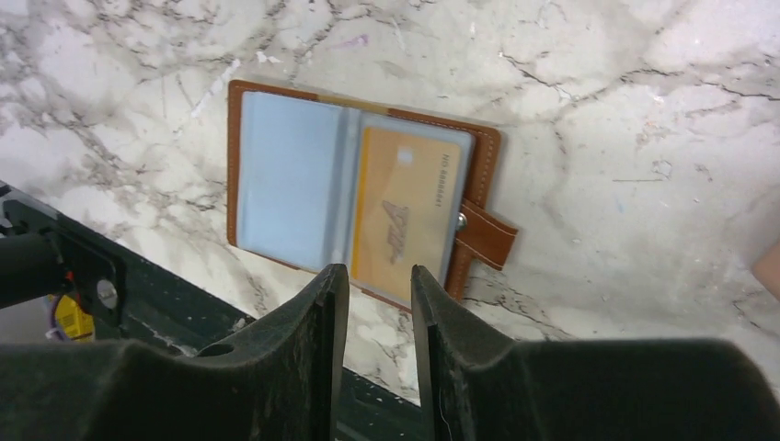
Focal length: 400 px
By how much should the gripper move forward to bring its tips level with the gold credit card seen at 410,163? approximately 64 mm
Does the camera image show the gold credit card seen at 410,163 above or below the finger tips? above
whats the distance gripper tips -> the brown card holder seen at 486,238 approximately 64 mm
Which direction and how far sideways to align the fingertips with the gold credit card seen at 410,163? 14 mm to the right
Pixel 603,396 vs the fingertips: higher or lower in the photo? lower
